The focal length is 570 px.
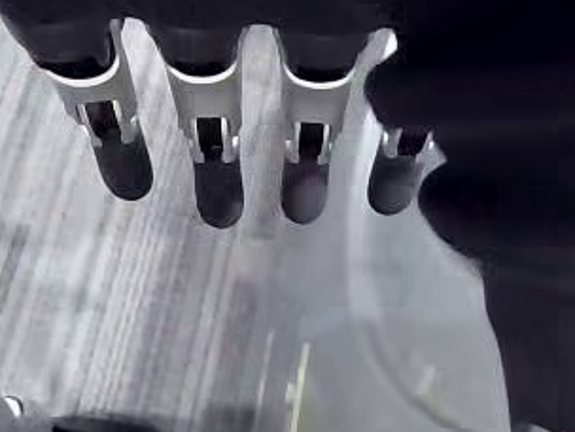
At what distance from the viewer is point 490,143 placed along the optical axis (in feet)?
0.205

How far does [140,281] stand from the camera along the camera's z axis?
56.7 cm

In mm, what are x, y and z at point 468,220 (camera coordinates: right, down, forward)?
(22, 1, 69)

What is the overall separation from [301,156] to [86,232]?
44.9cm

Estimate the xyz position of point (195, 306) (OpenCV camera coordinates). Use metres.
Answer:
(-0.091, 0.091, 0.570)

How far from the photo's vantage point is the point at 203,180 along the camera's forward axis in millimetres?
185

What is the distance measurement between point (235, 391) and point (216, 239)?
155 millimetres

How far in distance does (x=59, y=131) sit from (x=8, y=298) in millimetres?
173

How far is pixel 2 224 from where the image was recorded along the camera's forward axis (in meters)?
0.562

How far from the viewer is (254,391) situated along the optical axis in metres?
0.552

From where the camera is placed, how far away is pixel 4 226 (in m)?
0.561

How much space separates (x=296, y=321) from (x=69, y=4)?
511 mm

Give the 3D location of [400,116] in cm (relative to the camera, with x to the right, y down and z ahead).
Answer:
(1.4, -1.2, 7.1)

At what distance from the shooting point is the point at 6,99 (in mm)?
609

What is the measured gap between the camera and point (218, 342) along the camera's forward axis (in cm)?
56.2

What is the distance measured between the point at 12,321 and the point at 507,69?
21.96 inches

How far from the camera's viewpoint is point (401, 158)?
0.153 m
